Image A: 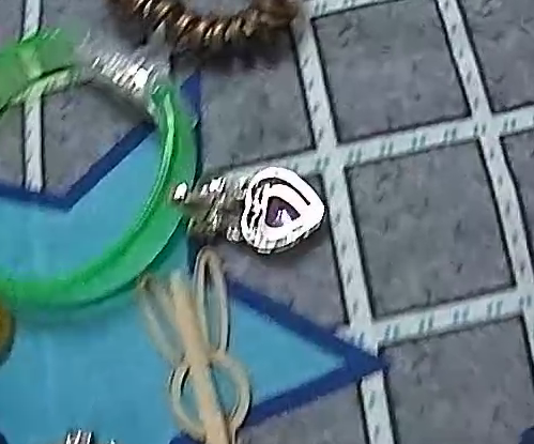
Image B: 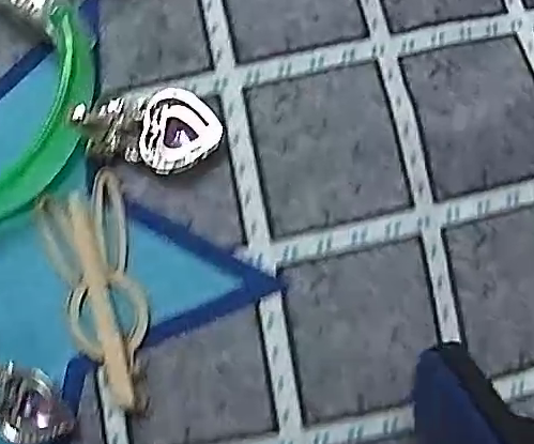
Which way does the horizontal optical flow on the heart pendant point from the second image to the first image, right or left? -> Right.
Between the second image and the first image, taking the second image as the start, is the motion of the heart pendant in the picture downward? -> Yes.
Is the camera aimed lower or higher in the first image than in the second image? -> Higher.
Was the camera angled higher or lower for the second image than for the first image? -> Lower.
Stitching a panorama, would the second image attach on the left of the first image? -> No.
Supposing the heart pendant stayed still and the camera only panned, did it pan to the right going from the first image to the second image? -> Yes.
